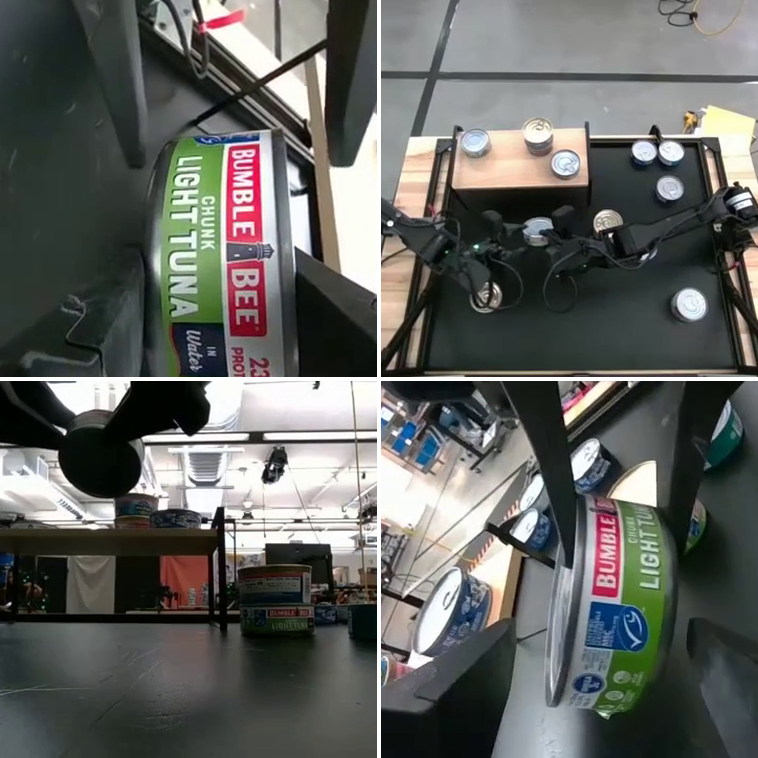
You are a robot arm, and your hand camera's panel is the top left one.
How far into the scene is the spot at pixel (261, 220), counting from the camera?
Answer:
approx. 9.0 centimetres
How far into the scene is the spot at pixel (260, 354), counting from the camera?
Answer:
approx. 8.7 centimetres
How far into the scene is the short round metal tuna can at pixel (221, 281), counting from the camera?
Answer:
approx. 8.7 centimetres
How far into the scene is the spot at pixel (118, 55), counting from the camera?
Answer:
approx. 10.9 centimetres
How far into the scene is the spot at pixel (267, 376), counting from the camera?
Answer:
approx. 8.8 centimetres
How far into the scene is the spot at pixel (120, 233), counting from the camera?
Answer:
approx. 34.0 centimetres
